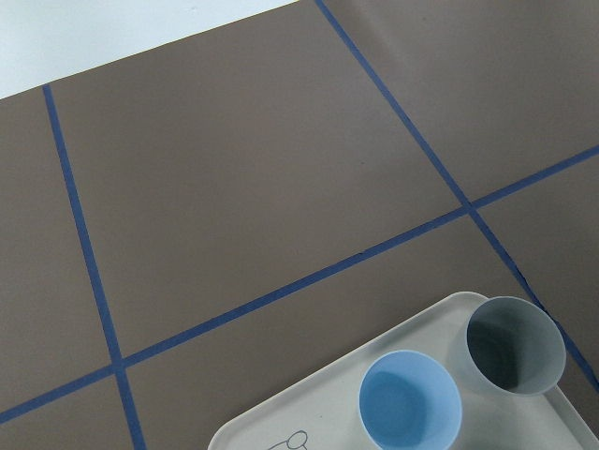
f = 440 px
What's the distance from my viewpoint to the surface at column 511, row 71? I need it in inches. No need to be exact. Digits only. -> 23
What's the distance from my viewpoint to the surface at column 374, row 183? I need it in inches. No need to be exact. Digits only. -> 20
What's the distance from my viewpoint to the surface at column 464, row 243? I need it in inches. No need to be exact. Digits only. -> 18
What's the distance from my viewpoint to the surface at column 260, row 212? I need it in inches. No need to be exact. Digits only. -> 19
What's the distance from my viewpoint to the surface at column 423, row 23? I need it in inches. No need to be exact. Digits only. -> 24
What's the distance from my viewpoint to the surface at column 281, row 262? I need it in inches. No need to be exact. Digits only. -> 18
